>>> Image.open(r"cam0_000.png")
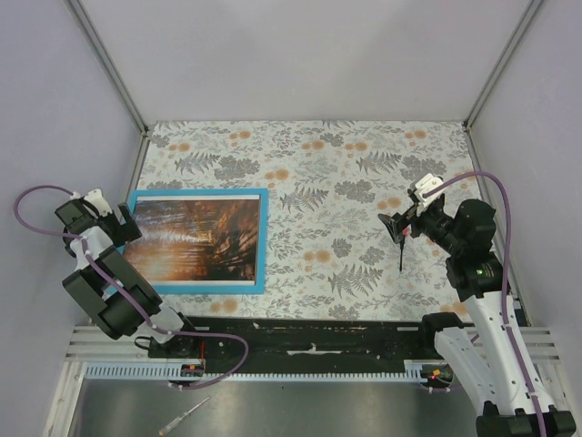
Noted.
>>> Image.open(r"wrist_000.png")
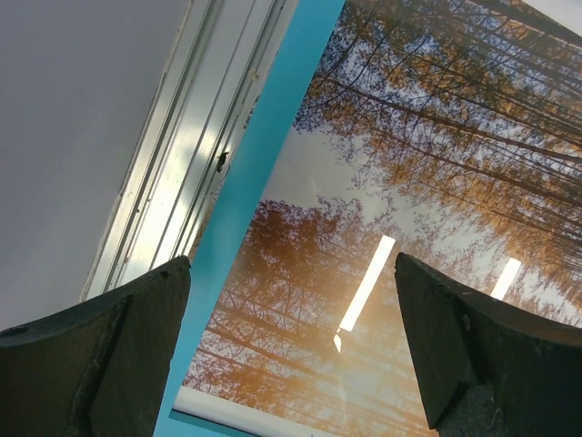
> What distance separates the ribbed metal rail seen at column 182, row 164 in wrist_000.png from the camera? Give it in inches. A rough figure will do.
8 inches
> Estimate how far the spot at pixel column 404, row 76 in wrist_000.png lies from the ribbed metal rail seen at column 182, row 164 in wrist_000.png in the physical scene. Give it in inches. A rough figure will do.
5 inches
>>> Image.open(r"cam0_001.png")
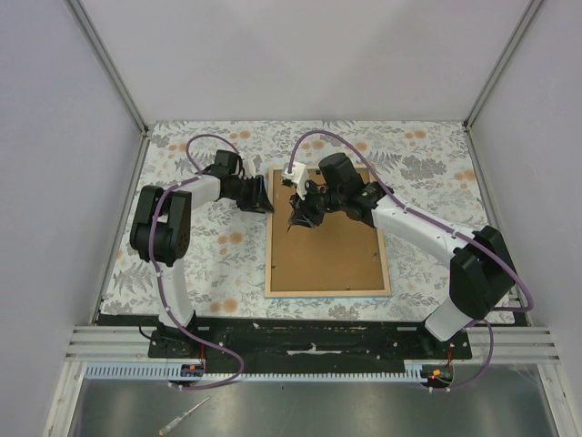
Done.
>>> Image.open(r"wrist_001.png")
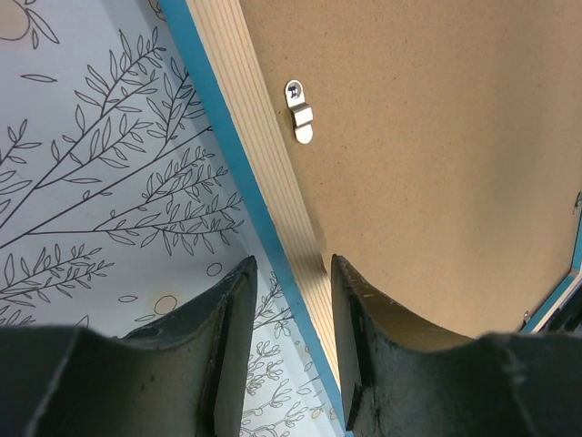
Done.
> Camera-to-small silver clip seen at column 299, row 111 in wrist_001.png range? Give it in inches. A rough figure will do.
5 inches
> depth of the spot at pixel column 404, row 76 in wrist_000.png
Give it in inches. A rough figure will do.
7 inches
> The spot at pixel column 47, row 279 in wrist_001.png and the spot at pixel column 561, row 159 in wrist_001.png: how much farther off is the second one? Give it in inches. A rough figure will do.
7 inches
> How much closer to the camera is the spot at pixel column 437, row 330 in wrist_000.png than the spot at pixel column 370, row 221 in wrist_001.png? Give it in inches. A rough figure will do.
3 inches
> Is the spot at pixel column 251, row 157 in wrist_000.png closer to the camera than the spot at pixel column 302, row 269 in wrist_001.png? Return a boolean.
False
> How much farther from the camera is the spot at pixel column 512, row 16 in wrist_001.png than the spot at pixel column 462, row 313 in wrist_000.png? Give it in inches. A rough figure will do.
4 inches
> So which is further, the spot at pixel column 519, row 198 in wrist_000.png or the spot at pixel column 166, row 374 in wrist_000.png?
The spot at pixel column 519, row 198 in wrist_000.png
